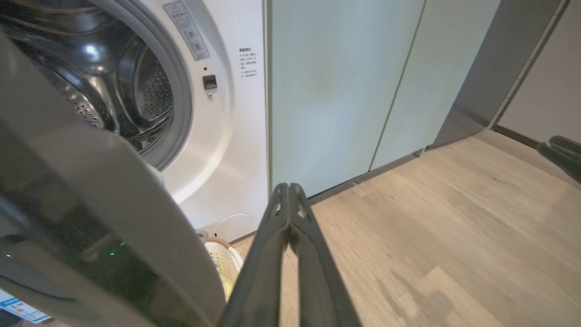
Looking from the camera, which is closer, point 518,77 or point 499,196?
point 499,196

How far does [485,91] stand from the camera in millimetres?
1041

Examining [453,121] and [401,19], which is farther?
[453,121]

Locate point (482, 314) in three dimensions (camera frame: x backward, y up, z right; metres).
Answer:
(-0.535, -0.395, 0.489)

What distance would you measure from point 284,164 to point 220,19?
34.0 centimetres

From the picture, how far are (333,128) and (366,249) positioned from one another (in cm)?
38.7

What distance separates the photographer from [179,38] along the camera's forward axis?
310mm

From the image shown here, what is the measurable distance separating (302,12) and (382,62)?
0.900 ft

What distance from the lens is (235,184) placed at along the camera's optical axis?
1.671 ft

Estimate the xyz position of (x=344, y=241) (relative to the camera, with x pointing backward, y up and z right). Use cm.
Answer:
(-69.6, -26.0, 17.0)

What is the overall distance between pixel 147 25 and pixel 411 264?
80.8cm

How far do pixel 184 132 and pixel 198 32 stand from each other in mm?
166

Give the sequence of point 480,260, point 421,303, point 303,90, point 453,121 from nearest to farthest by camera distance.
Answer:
point 303,90, point 421,303, point 480,260, point 453,121

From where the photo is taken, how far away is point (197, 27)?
0.313 m

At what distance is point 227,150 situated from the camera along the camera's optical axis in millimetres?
443

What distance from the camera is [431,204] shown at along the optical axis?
32.87 inches

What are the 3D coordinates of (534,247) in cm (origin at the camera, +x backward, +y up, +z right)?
(-69.2, -29.4, 81.4)

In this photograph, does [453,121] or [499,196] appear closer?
[499,196]

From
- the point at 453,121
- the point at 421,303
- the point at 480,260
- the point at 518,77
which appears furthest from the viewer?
the point at 518,77

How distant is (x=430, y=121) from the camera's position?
0.894m

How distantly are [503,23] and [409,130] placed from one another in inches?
20.44

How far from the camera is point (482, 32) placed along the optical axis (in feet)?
2.391

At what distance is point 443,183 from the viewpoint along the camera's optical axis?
3.055 ft
